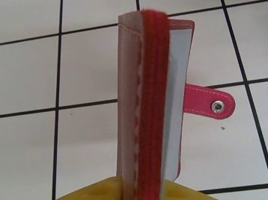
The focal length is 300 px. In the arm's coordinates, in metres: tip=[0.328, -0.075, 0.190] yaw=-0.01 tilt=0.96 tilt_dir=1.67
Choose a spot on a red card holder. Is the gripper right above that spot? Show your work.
Red card holder: at (152, 92)
Spot straight below the gripper: (136, 194)
Error right in the picture ≈ 0.010 m
Error up in the picture ≈ 0.011 m
Picture right, in the arm's axes = (cos(yaw), sin(yaw)) = (cos(-0.01), sin(-0.01)) = (1.000, -0.010)
Picture up, in the arm's axes = (-sin(yaw), cos(yaw)) = (0.010, 1.000)
Move = error right × picture right + error up × picture up = 0.010 × (1.000, -0.010) + 0.011 × (0.010, 1.000) = (0.010, 0.011) m
Target = tip + move = (0.328, -0.075) + (0.010, 0.011) = (0.338, -0.064) m
Distance to move = √(0.010² + 0.011²) = 0.015 m
Lined up (within 0.02 m)? 0.015 < 0.02, so yes
